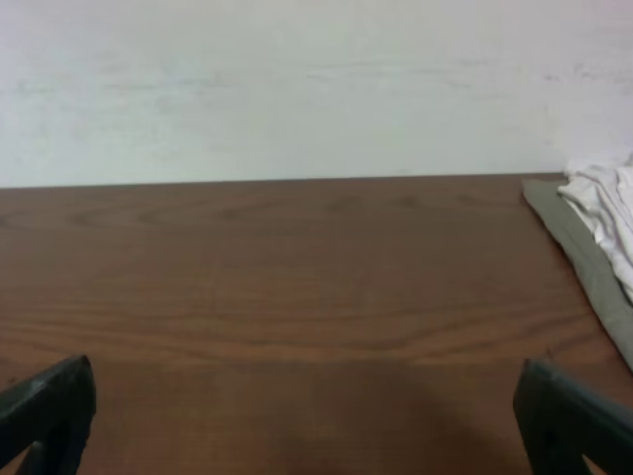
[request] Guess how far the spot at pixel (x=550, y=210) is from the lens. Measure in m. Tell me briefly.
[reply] The distance between the lens and the spot at pixel (x=550, y=210) is 0.481 metres.
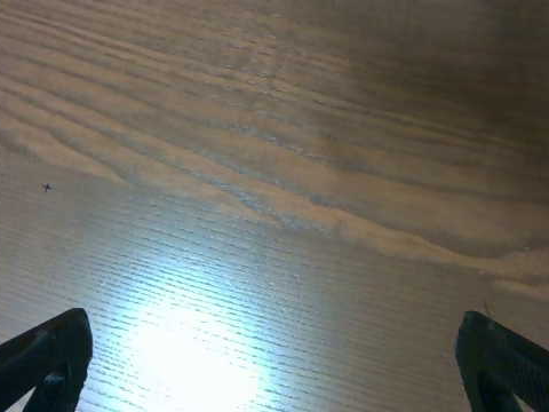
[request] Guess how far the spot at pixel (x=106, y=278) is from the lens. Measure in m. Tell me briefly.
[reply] The distance between the lens and the spot at pixel (x=106, y=278) is 0.254 metres.
